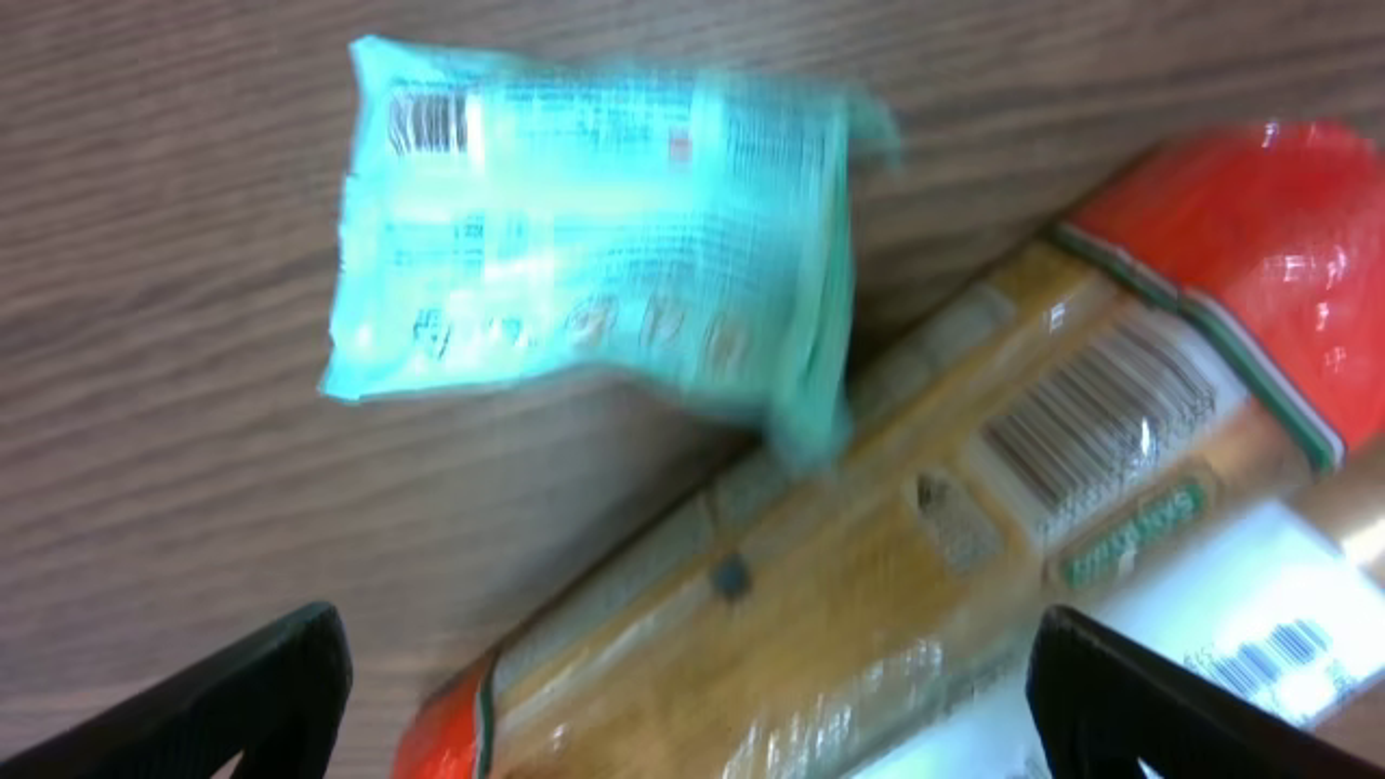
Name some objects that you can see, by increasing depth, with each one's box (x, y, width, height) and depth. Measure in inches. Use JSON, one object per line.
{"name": "brown plastic food package", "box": [396, 128, 983, 651], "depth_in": 5.0}
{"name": "light blue plastic packet", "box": [322, 37, 574, 430], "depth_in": 6.0}

